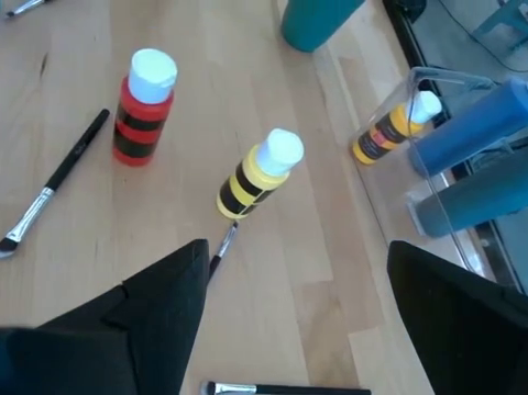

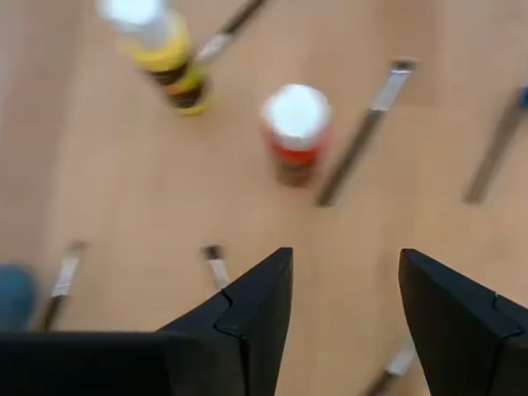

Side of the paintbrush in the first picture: left.
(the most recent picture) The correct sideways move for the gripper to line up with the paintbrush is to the right.
